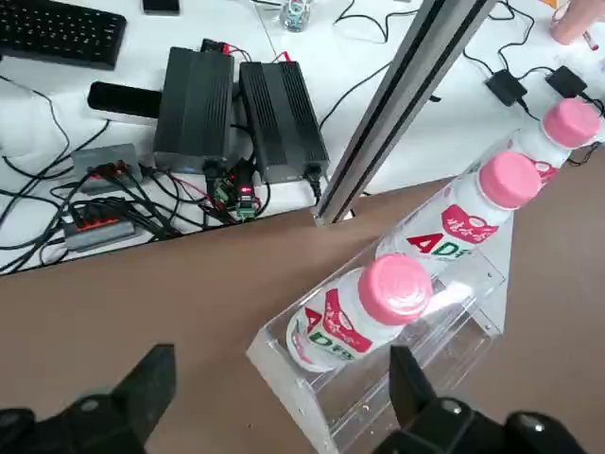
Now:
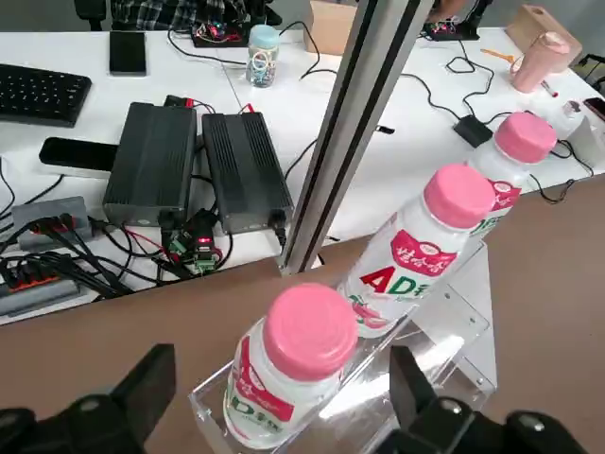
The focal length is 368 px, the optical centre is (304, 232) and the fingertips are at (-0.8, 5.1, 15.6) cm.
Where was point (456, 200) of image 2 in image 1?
[508, 186]
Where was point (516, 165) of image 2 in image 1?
[559, 148]
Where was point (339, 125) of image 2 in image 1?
[393, 100]
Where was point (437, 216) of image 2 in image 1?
[489, 196]
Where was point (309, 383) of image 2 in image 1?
[392, 326]
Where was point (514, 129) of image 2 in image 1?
[563, 117]
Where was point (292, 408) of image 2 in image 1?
[371, 343]
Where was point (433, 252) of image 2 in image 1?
[479, 224]
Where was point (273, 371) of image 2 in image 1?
[364, 316]
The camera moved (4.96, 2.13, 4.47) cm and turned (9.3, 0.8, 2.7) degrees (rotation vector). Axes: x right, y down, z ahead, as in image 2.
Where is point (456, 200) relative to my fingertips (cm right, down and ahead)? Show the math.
Match in image 1: (508, 186)
Lens distortion: small
With the camera's turn undone = (508, 186) rotated by (-9.3, -0.8, -2.7) degrees = (499, 237)
Parallax in x = 499 - 456 = 43 px
Pixels from centre = 499 - 304 = 195 px
Depth = (focal length * move right - pixels from centre * move ahead) / parallax = (368 * 4.96 - 195 * 4.47) / 43 = (1825.28 - 871.65) / 43 = 953.63 / 43 = 22.2 cm
Right of the camera = (x - centre x) * depth / focal length = (456 - 304) * 22.2 / 368 = 9.2 cm
Down from the camera = (y - centre y) * depth / focal length = (200 - 232) * 22.2 / 368 = -1.9 cm
From the fingertips = (right, down, depth) - fingertips = (9.2, -1.9, 22.2) - (-0.8, 5.1, 15.6) = (10.0, -7.0, 6.6) cm
Is that point where the fingertips would close? no
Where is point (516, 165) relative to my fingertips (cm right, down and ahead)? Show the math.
Match in image 1: (559, 148)
Lens distortion: small
With the camera's turn undone = (559, 148) rotated by (-9.3, -0.8, -2.7) degrees = (542, 198)
Parallax in y = 198 - 165 = 33 px
Pixels from centre = 198 - 232 = -34 px
Depth = (focal length * move down - pixels from centre * move ahead) / parallax = (368 * 2.13 - (-34) * 4.47) / 33 = (783.84 - (-151.98)) / 33 = 935.82 / 33 = 28.4 cm
Right of the camera: about 16.6 cm
Down from the camera: about -5.2 cm
From the fingertips = (right, down, depth) - fingertips = (16.6, -5.2, 28.4) - (-0.8, 5.1, 15.6) = (17.4, -10.3, 12.8) cm
Is that point where the fingertips would close? no
